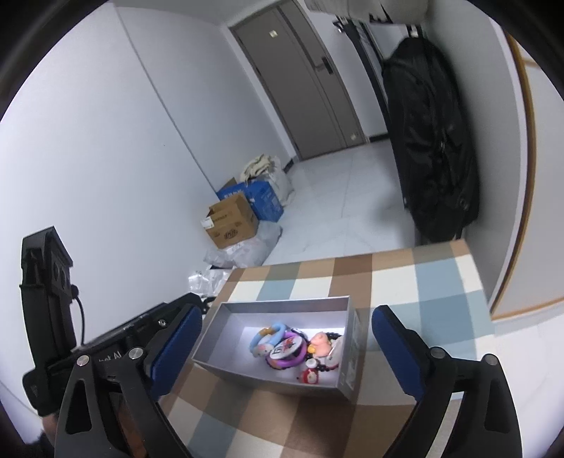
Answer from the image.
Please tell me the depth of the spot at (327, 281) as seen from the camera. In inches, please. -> Around 12.6 inches
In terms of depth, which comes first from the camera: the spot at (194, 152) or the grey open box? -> The grey open box
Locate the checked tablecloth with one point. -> (427, 278)
